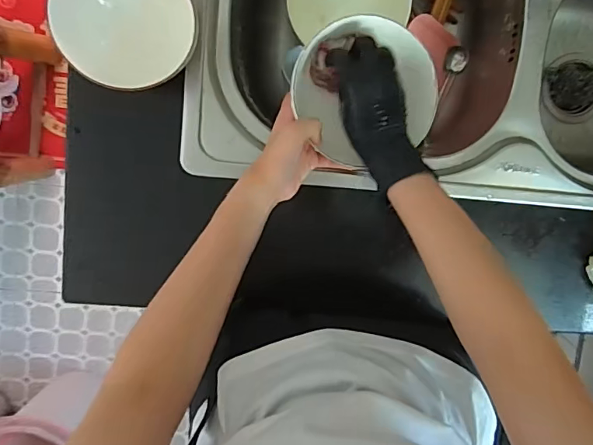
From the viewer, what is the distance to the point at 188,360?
15.85 inches

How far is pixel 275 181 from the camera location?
1.474ft

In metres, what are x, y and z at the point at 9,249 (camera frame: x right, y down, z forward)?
(-0.778, 0.063, 1.404)

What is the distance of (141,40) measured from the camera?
46.0cm

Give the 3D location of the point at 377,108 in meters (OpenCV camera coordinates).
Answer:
(0.081, -0.113, 0.433)

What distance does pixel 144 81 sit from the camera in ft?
1.506

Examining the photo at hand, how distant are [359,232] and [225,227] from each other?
23.6 centimetres

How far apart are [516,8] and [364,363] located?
0.439 m

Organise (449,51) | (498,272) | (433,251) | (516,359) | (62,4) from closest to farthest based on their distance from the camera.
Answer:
1. (516,359)
2. (498,272)
3. (433,251)
4. (62,4)
5. (449,51)

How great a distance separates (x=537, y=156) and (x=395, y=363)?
29.0 cm

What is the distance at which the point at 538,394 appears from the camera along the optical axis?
0.298m

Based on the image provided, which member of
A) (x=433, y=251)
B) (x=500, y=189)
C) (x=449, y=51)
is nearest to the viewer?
(x=433, y=251)

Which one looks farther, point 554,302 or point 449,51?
point 449,51

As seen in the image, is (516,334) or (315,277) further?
(315,277)

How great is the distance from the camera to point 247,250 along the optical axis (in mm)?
451

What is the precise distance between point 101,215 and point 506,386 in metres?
0.466

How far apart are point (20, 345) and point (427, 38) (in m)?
1.398

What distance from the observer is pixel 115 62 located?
0.451m

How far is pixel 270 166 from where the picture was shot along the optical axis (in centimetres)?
44.4

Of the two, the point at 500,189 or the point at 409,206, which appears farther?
the point at 500,189

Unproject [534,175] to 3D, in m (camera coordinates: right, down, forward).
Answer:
(0.279, -0.056, 0.500)

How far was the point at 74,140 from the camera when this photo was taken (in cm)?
52.2

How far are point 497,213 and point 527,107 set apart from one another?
0.132 metres
